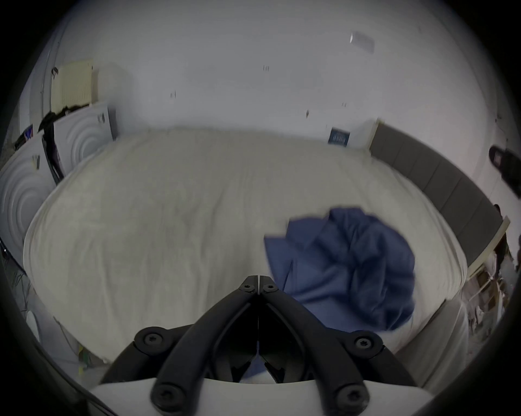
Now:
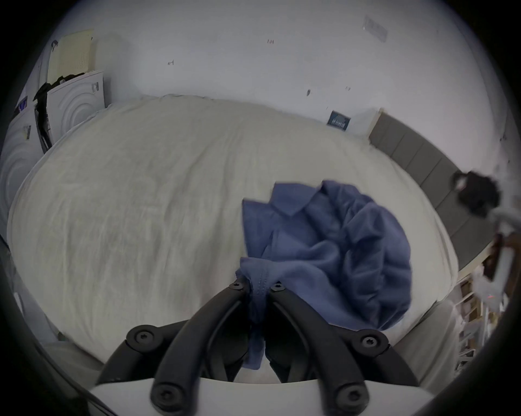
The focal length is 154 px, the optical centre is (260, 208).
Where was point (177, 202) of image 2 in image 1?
[209, 242]
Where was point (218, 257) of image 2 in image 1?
hidden
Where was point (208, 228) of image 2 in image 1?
[239, 263]
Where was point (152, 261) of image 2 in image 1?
[196, 294]
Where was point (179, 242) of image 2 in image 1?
[216, 277]
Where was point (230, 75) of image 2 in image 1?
[232, 105]
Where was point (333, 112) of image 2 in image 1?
[333, 129]
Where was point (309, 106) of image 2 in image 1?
[309, 127]
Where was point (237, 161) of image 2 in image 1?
[253, 198]
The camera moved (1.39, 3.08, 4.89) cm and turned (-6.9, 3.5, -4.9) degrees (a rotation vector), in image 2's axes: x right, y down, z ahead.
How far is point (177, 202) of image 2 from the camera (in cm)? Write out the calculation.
Match in image 1: (209, 242)
Lens distortion: too large to triangulate
Estimated depth ≈ 21.4 cm
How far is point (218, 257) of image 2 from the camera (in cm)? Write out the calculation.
Match in image 1: hidden, so can't triangulate
Estimated depth ≈ 17.9 cm
